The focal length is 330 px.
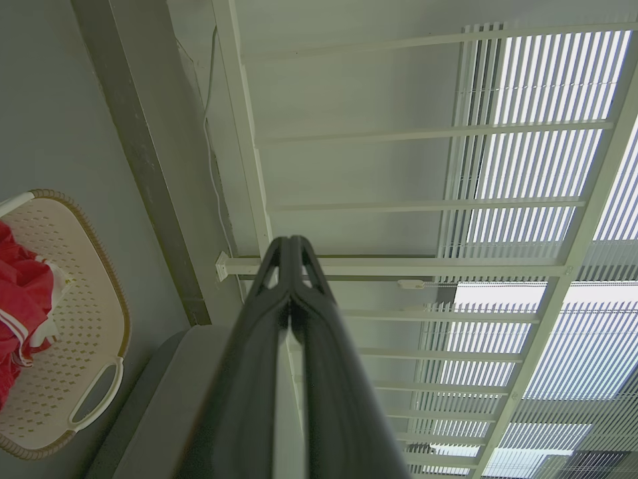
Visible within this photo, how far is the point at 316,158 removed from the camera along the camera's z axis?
104.2 cm

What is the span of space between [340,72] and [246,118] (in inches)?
13.13

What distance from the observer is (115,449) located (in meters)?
0.52

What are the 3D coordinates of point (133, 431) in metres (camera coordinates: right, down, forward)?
(-0.328, 0.344, 0.539)

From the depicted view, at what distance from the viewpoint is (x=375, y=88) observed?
920 millimetres

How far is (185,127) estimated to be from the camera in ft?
2.61

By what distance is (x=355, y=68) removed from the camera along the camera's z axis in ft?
2.92

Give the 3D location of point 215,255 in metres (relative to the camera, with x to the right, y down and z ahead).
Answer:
(-0.326, 0.048, 0.990)

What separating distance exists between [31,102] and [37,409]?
45.0 cm

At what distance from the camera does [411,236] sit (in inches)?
45.57

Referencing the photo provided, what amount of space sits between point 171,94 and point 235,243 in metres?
0.60

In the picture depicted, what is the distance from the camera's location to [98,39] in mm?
533

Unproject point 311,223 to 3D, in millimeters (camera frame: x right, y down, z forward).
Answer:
(-29, -59, 1139)

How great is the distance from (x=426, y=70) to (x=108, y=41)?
2.517 feet

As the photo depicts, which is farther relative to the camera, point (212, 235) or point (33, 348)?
point (212, 235)

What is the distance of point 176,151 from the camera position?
29.51 inches

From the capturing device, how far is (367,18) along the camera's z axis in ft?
2.62

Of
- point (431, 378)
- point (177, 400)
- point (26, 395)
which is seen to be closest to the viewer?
point (26, 395)

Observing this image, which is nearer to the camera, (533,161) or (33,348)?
(33,348)

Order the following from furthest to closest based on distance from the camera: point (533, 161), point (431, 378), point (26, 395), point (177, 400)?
1. point (431, 378)
2. point (533, 161)
3. point (177, 400)
4. point (26, 395)

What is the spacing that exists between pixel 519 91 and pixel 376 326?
851 millimetres

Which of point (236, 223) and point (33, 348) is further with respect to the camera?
point (236, 223)

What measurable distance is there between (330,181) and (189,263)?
52.4 centimetres
